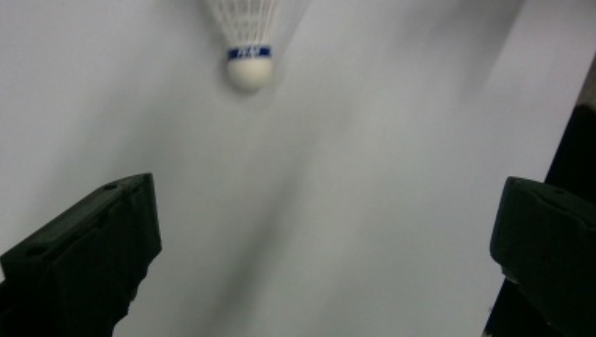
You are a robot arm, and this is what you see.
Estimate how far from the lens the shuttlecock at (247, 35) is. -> ~18.4 centimeters
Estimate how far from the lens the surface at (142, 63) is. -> ~20.3 centimeters
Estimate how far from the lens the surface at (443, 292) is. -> ~21.7 centimeters
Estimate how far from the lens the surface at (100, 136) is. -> ~19.7 centimeters
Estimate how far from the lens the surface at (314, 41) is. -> ~21.7 centimeters
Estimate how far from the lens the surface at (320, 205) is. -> ~21.1 centimeters
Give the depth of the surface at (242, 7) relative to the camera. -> ~17.7 centimeters
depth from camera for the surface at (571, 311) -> ~6.7 centimeters
